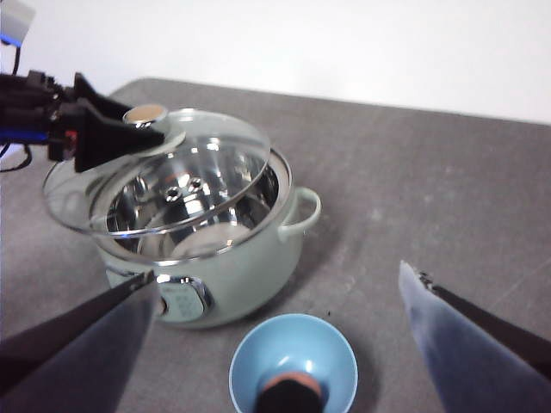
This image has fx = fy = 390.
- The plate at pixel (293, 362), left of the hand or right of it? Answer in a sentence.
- Relative to the gripper, the plate is on the right.
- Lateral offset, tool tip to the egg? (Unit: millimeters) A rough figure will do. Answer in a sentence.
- Relative to the jaws, the side-to-side position of the egg is 24 mm right.
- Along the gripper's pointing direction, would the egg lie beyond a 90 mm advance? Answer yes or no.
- Yes.
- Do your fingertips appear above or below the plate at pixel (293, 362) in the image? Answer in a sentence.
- In the image, the fingertips are above the plate at pixel (293, 362).
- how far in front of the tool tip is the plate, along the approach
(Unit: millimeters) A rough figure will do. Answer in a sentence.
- In the pointing direction, the distance still to close between the jaws and the plate is 208 mm.
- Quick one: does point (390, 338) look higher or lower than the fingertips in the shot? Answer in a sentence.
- In the shot, point (390, 338) appears lower than the fingertips.
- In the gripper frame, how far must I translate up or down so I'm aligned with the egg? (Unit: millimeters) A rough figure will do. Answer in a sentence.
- The vertical component of the egg's offset from the gripper axis, in the wrist image, is 234 mm down.
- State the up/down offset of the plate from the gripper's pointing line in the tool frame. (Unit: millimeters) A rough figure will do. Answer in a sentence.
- The gripper's vertical error to the plate, expressed in its own frame, is 232 mm down.
